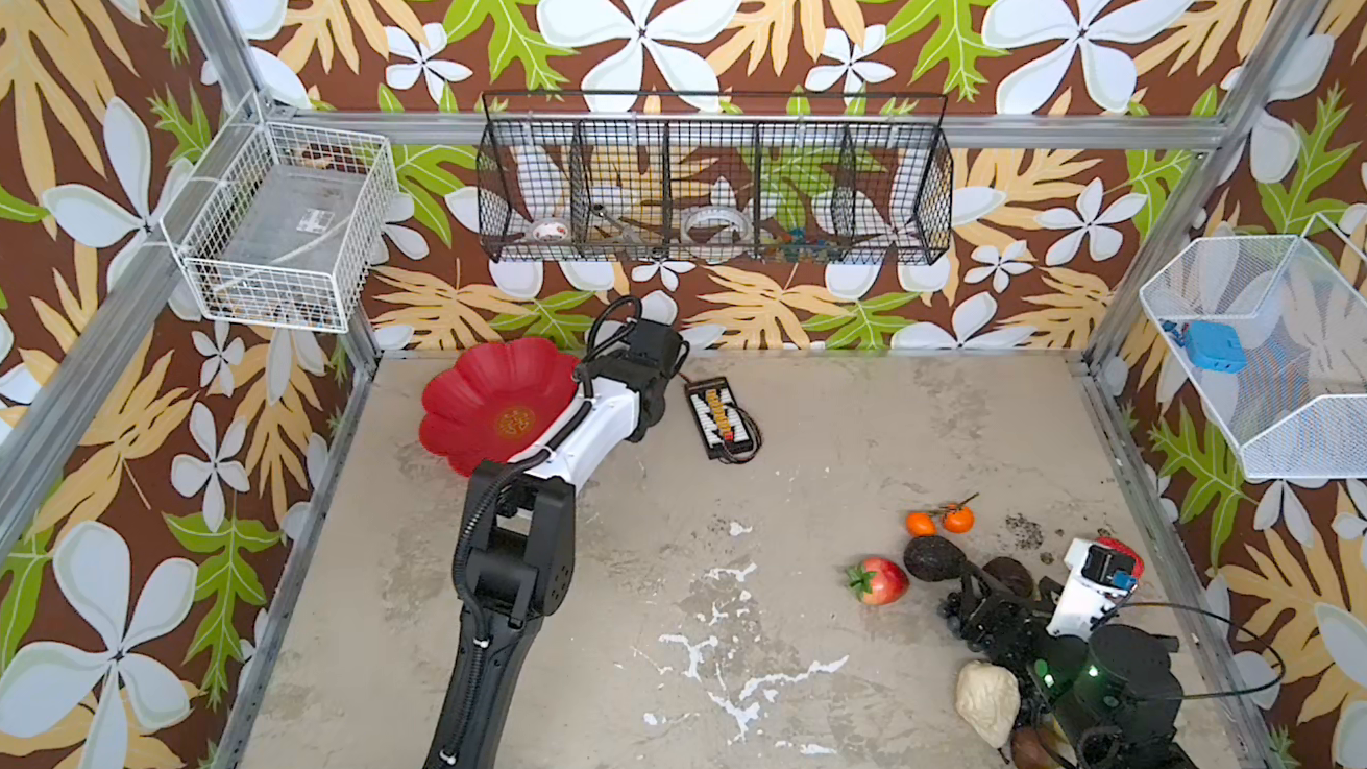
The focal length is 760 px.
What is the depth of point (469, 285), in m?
1.162
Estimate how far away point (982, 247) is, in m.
1.112
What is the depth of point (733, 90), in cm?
92.6
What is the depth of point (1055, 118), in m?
0.947
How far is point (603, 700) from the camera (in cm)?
89.4
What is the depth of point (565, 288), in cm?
116.3
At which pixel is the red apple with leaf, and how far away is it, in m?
(876, 581), 0.930 m
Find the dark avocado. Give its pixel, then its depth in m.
(932, 558), 0.943 m
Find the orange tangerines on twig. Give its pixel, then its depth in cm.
(957, 518), 101.2 cm
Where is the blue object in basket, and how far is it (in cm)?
(1214, 345), 87.2 cm
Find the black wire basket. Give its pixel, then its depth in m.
(783, 179), 0.993 m
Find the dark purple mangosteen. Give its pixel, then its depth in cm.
(1008, 571), 93.2 cm
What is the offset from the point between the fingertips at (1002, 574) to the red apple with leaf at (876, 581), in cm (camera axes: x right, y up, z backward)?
-10.0, -3.4, -13.2
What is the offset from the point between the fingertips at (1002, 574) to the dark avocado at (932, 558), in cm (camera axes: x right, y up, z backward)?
-2.7, -0.8, -14.6
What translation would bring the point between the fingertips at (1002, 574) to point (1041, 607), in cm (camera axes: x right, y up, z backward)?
-0.2, -1.3, 9.3
